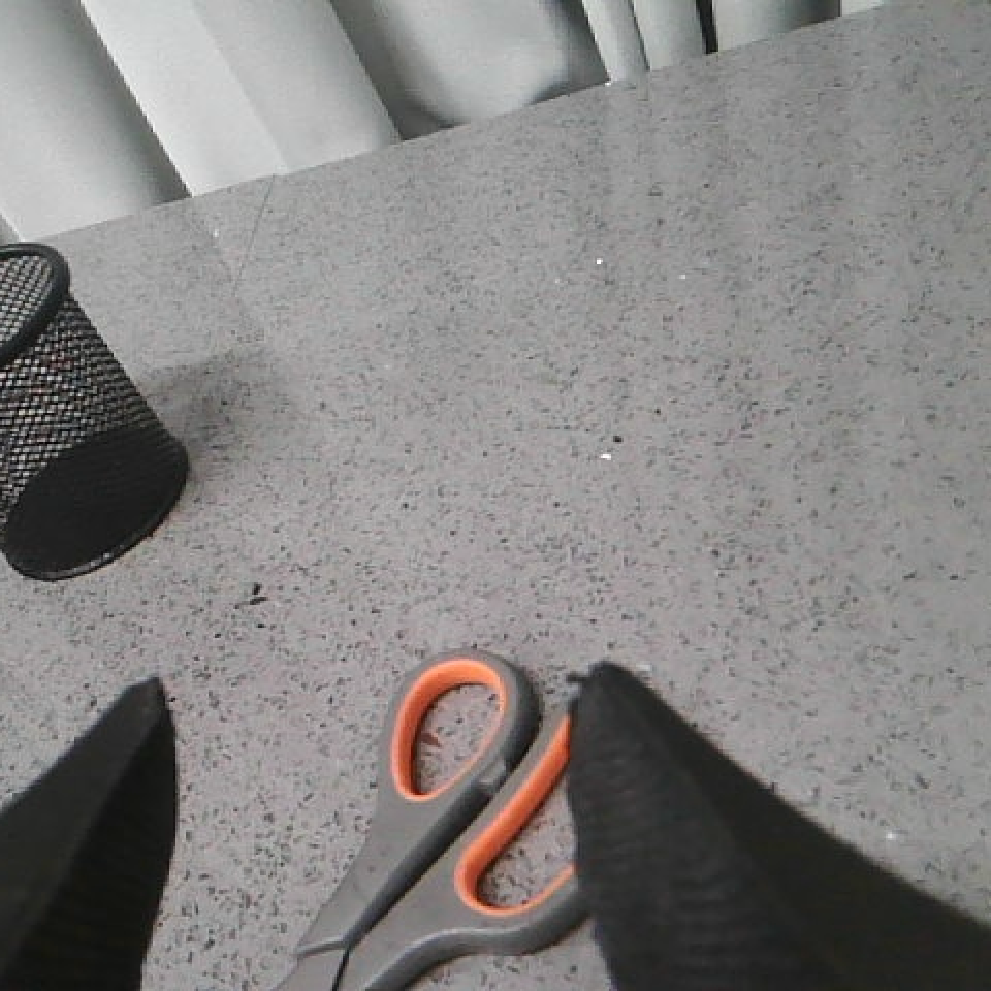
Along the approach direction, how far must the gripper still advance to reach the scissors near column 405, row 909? 3.6 in
